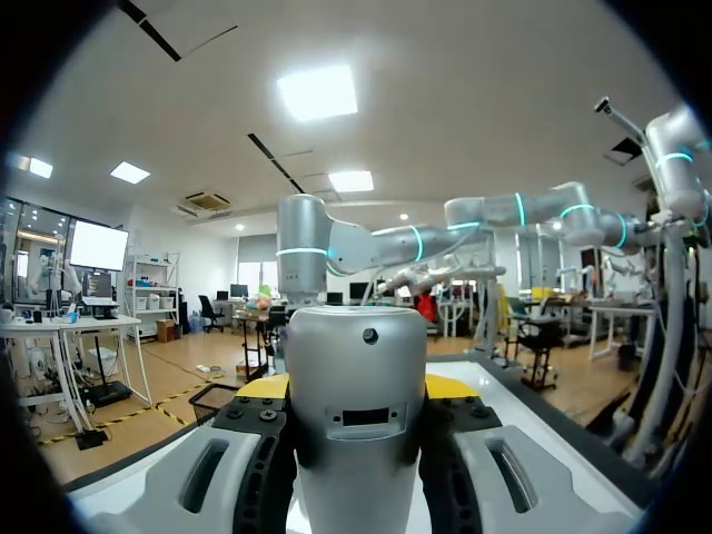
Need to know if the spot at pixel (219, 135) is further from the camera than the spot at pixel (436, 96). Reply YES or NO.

YES.

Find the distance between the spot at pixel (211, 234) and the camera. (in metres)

4.81

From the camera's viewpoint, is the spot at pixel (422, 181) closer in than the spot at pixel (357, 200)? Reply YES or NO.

YES.

